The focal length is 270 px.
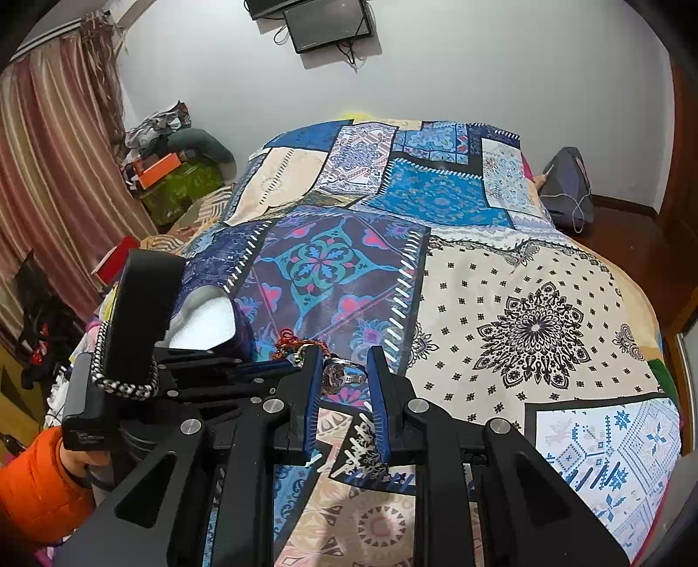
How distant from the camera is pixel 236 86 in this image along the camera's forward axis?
1197mm

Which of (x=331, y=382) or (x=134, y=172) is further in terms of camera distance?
(x=134, y=172)

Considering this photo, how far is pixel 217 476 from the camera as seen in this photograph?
0.203 feet

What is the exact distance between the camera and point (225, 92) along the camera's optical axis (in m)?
1.234

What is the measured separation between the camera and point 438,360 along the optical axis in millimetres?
203

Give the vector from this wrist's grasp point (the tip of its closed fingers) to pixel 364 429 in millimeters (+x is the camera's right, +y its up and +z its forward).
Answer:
(16, -65, 46)

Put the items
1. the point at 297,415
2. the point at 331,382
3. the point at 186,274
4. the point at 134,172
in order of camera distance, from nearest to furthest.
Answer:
the point at 297,415 → the point at 331,382 → the point at 186,274 → the point at 134,172

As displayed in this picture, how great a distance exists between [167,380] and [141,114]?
2.437 metres

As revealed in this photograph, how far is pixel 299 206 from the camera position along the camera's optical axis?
0.400 m

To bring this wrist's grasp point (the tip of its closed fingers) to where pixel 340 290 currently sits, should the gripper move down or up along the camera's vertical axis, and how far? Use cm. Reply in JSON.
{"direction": "up", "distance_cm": 3.5}

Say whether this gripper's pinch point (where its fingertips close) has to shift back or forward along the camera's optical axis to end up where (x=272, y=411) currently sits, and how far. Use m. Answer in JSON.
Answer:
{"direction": "back", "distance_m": 0.054}

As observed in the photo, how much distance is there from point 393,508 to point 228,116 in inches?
75.15

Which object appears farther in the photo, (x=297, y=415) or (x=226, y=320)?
(x=226, y=320)

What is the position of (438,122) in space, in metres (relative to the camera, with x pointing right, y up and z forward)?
(0.280, 0.473, 0.628)

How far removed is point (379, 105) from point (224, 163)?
112.4 cm

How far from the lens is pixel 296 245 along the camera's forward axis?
312 millimetres

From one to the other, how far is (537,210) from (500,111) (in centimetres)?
97.9

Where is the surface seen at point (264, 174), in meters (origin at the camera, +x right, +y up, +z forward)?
(-0.197, 0.296, 0.636)

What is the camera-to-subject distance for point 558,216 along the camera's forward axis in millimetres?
920

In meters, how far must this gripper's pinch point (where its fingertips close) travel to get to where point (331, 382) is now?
0.090

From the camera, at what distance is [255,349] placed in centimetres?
24.5

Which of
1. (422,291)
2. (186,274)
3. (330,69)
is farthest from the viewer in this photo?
(330,69)

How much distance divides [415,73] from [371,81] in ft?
0.763

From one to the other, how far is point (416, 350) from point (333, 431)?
0.310 feet

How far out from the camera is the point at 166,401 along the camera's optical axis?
10.9 centimetres

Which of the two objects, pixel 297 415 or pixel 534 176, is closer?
pixel 297 415

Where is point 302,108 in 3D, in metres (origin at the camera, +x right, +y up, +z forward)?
(-0.216, 1.011, 1.263)
